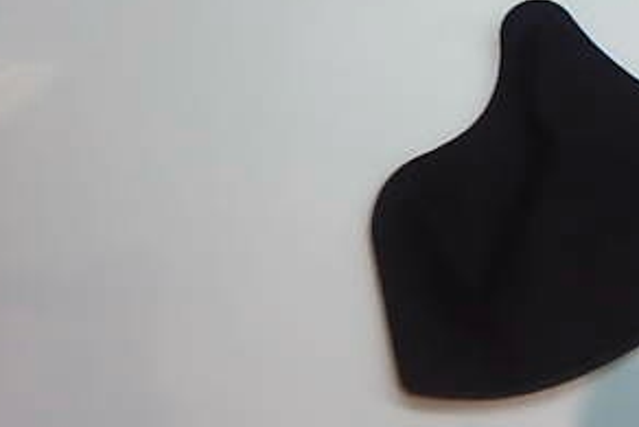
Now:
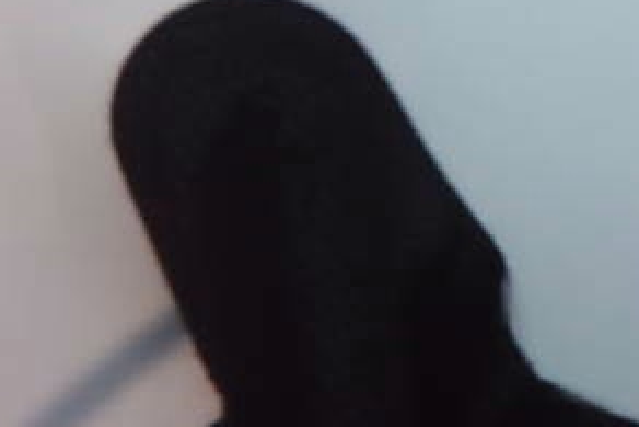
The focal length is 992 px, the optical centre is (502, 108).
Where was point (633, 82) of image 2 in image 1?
[590, 29]
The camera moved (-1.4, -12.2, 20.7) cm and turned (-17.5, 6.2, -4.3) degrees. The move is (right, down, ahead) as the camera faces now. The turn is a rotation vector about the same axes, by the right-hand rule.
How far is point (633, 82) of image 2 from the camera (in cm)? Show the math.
Match in image 1: (590, 29)
Lens distortion: small
With the camera's turn undone = (590, 29) rotated by (17.5, -6.2, 4.3) degrees = (502, -289)
Disparity in y = -289 - 82 = -371 px
Pixels from centre = -289 - 108 = -397 px
Depth = (focal length * move down - pixels from centre * move ahead) / disparity = (992 * (-12.2) - (-397) * 20.7) / (-371) = (-12102.4 - (-8217.9)) / (-371) = -3884.5 / (-371) = 10.5 cm
